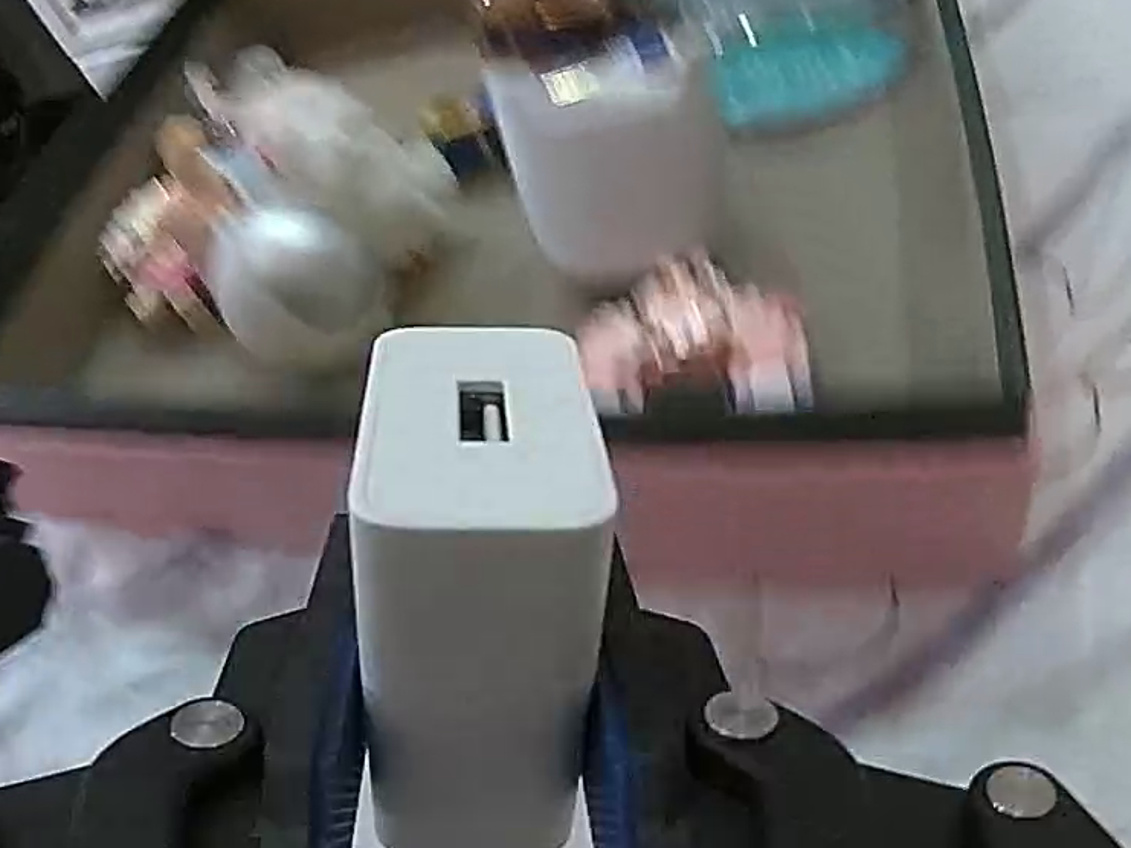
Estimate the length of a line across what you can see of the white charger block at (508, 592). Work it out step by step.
True span ≈ 2.2 cm
Edge pixels: (354, 592), (605, 592)
Span in pixels = 605 − 354 = 251 px
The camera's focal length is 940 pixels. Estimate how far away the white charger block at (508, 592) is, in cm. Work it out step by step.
Depth = focal length × true span / span in pixels = 940 × 2.2 / 251 = 8.2 cm
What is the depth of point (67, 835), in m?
0.06
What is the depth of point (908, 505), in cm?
14.1
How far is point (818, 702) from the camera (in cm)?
15.4
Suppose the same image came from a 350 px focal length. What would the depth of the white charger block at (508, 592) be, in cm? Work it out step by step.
Depth = focal length × true span / span in pixels = 350 × 2.2 / 251 = 3.1 cm
